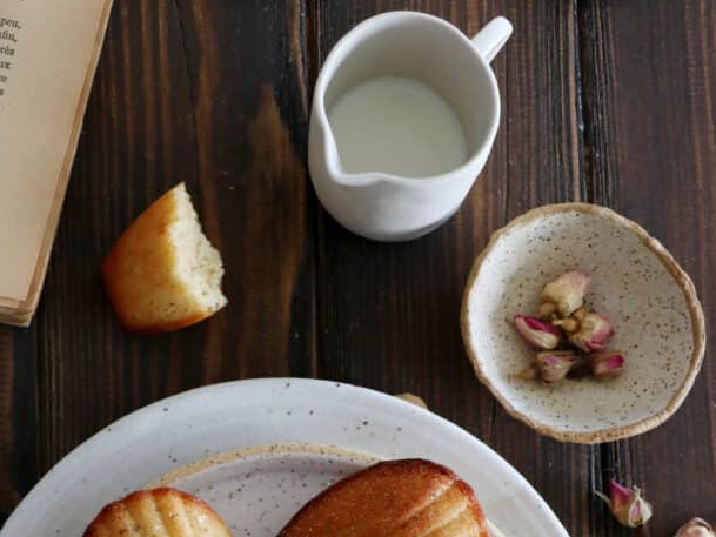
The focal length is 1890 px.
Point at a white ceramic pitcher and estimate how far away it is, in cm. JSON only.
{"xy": [440, 73], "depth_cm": 59.5}
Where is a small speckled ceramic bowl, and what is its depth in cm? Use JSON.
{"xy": [613, 293], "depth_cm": 61.3}
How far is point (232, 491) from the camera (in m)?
0.570
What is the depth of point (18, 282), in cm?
59.2
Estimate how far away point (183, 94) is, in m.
0.618
